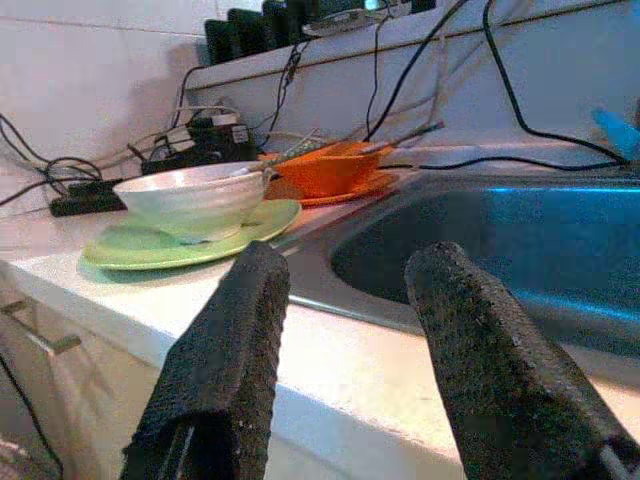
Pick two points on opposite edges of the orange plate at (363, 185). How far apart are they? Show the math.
Physical span: about 13.4 cm
Edges: (307, 206), (395, 175)
Span in the image = sqrt((395 - 307)^2 + (206 - 175)^2) = 93 px
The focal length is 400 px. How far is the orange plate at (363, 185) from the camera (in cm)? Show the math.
Depth = focal length * physical span / span in the image = 400 * 13.4 / 93 = 57.6 cm
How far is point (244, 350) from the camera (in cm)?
6.5
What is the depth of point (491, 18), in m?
0.532
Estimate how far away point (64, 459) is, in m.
0.762
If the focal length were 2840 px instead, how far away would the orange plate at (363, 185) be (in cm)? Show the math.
Depth = focal length * physical span / span in the image = 2840 * 13.4 / 93 = 409.2 cm
